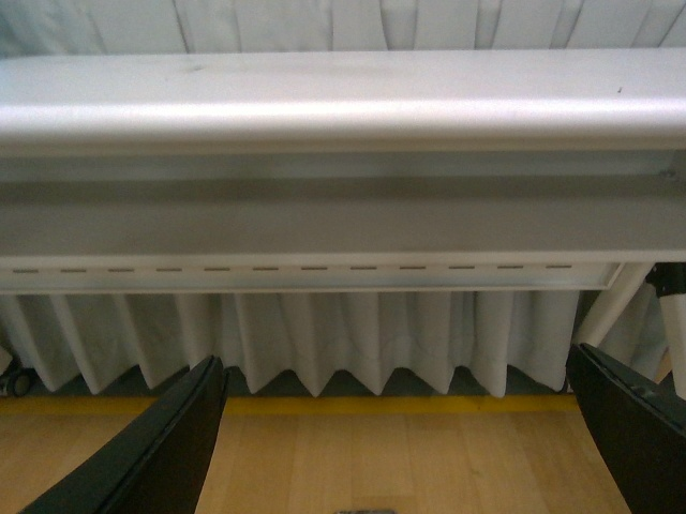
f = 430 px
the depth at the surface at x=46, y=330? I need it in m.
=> 0.87 m
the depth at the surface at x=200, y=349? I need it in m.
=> 0.85 m
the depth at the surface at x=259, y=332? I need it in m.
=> 0.84 m
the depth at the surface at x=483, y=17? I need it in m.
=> 0.56 m
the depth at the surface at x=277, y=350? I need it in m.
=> 0.87 m
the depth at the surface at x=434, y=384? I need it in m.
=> 0.84 m
